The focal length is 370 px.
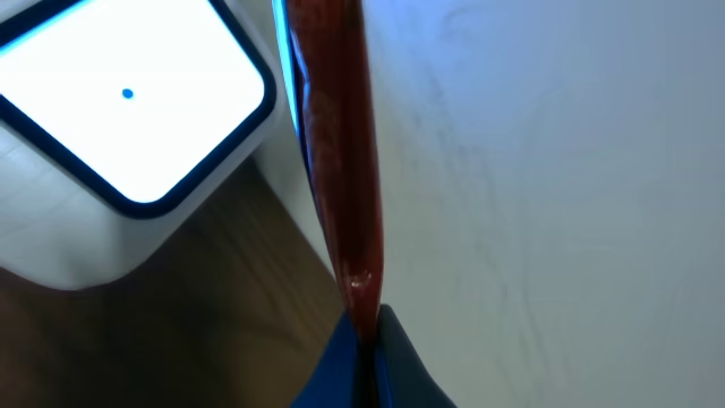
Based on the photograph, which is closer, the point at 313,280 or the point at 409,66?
the point at 409,66

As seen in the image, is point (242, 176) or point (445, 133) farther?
point (242, 176)

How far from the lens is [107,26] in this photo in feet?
0.396

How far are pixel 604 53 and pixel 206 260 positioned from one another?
232 mm

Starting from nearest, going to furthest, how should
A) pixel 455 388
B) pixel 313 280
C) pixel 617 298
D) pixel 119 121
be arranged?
pixel 119 121 → pixel 617 298 → pixel 313 280 → pixel 455 388

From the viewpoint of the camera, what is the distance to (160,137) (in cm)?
13.5

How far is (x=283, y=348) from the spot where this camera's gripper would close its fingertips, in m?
0.205

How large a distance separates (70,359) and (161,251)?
0.063 m

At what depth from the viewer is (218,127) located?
0.150m

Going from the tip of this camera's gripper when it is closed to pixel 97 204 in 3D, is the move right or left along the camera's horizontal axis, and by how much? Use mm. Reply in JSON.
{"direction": "left", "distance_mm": 89}

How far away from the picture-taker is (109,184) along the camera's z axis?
0.414 ft

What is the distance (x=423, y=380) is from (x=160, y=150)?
123 millimetres

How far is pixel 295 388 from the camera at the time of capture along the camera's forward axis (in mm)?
282

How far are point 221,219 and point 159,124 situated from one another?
11.6 centimetres

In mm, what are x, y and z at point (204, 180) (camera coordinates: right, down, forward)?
(-63, -9, 150)

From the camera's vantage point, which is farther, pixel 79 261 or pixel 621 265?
pixel 621 265

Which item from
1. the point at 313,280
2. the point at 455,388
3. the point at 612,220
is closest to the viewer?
the point at 612,220

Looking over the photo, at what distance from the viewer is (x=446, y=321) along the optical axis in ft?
1.073

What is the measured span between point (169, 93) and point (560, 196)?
0.196 meters

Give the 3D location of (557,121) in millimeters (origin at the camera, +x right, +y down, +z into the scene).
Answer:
(95, -38, 174)

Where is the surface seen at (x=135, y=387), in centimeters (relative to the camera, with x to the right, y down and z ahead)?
(-11.5, 9.5, 18.7)

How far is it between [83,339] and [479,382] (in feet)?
1.168

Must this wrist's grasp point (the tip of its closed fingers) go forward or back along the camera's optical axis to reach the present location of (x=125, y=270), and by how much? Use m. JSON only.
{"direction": "forward", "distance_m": 0.044}

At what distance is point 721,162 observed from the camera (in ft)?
0.520

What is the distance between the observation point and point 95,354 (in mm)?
174

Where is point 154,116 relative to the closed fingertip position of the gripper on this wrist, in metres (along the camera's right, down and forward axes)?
(-0.074, -0.066, 0.038)

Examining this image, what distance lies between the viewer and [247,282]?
0.836 feet
